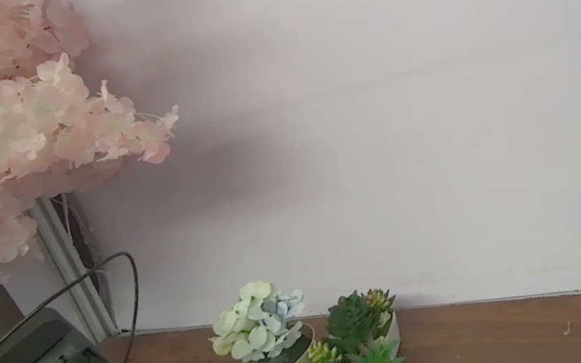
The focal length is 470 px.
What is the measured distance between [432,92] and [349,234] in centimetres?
23.7

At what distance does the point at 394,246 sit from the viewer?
65.6 centimetres

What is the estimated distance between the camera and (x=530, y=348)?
1.622ft

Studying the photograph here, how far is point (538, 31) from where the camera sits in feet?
1.486

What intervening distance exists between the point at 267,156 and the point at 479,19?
35.0cm

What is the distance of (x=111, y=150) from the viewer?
1.853 feet

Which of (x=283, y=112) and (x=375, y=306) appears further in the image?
(x=283, y=112)

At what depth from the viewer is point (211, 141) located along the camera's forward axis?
0.738 meters

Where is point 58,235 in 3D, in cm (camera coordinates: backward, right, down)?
(-96.7, -37.0, 7.7)

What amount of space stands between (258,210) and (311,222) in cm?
8.5

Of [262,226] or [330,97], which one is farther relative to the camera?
[262,226]

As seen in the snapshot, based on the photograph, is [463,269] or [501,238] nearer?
[501,238]

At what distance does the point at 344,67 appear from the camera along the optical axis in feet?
1.930

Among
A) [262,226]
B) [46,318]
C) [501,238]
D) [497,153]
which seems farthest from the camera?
[262,226]

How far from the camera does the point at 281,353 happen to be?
54.5 cm

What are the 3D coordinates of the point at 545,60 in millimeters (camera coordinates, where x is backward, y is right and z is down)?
(-461, 279, -123)

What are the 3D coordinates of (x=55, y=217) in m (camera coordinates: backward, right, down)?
(-0.957, -0.373, 0.046)

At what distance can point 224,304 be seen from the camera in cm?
86.2

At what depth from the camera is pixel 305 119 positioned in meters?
0.647

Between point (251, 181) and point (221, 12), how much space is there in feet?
0.741

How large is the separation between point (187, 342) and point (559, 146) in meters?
0.650

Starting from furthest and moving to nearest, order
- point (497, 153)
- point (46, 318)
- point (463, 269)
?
point (463, 269) > point (497, 153) > point (46, 318)

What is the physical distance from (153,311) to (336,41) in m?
0.586
